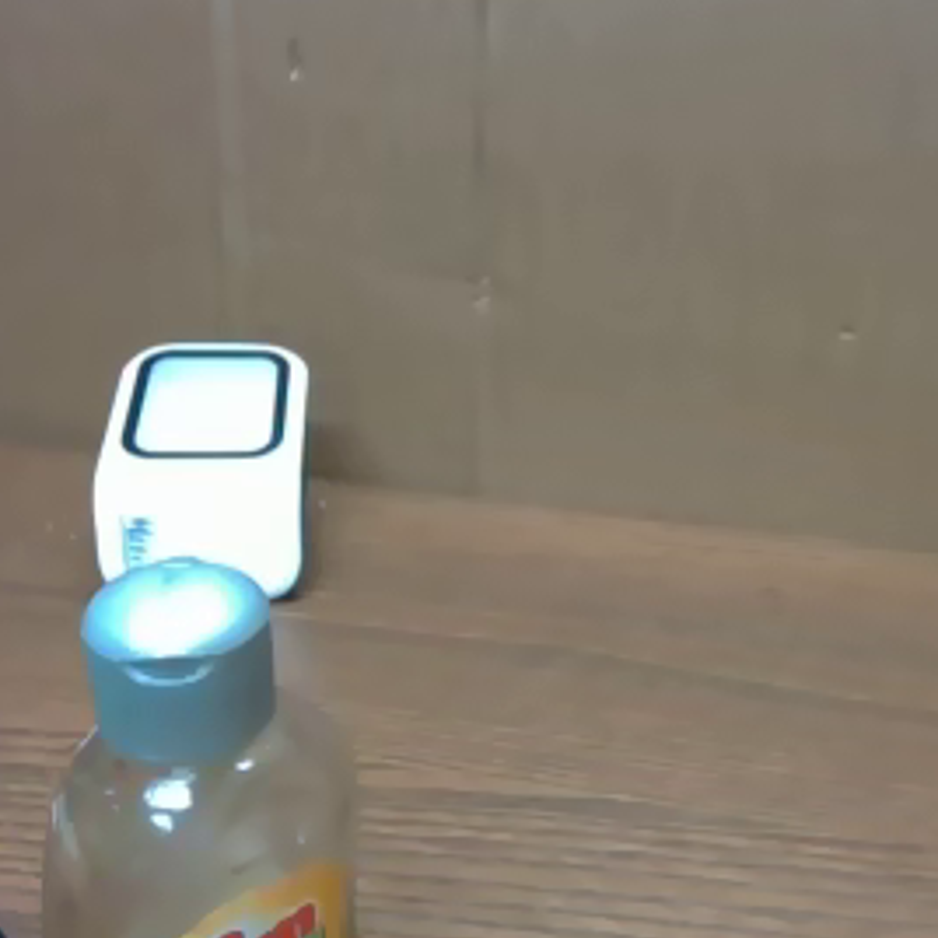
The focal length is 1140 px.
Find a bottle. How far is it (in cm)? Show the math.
Location: (204, 890)
Edge pixels: (44, 883), (351, 867)
Apparent size = √((351 - 44)² + (883 - 867)²) = 307 px
True size ≈ 5.6 cm
Distance from the camera = focal length × true size / apparent size = 1140 × 5.6 / 307 = 20.8 cm
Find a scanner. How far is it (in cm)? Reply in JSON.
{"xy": [208, 460], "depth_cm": 51.2}
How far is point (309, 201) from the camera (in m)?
0.61
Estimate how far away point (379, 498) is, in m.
0.65
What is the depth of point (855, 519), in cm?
62.0
